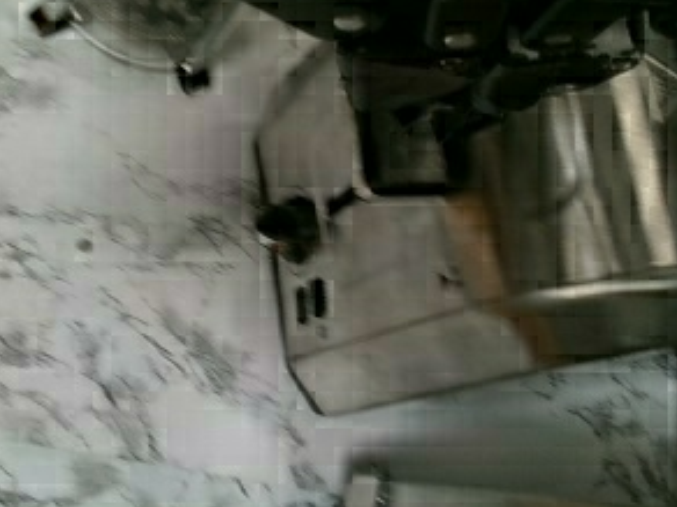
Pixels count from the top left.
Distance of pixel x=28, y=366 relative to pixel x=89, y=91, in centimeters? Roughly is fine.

Around 13 cm, point to point.

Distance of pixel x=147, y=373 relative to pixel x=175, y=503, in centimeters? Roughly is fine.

Around 6 cm, point to point.

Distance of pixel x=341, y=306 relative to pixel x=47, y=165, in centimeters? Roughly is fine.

Around 15 cm, point to point.

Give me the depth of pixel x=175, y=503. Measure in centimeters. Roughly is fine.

The depth is 30 cm.

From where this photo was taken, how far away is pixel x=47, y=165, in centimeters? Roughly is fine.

Looks like 31 cm.

